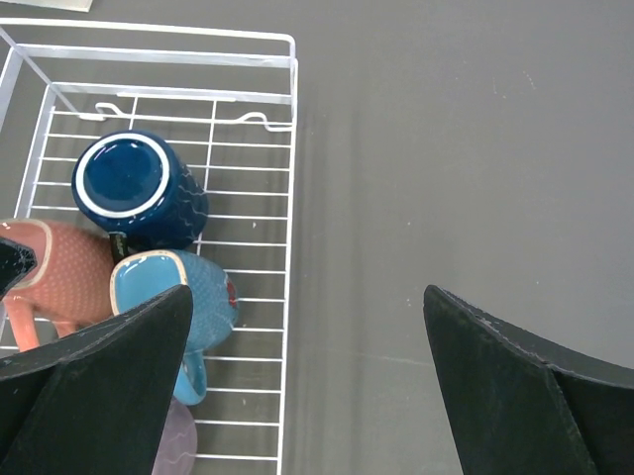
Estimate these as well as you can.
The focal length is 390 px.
Suppose the image is cut in two down the middle and only the left piece is saved. Is the salmon-pink mug at x=64, y=289 in the saved piece? -> Yes.
If the arm reached for the image centre instead of the dark blue mug at x=135, y=190, which way would it need to shift to reach the dark blue mug at x=135, y=190, left or right? -> Left.
If objects were handed over in order from the top of the image to the bottom, which of the dark blue mug at x=135, y=190 or the salmon-pink mug at x=64, y=289 would be handed over first? -> The dark blue mug.
Suppose a check flags an error unless the teal mug at x=144, y=274 sits left of the gripper from the camera's view. Would the check pass? -> Yes.
Is the salmon-pink mug at x=64, y=289 less or more of a hazard to an arm working on the left side of the view than to one on the right? -> More.
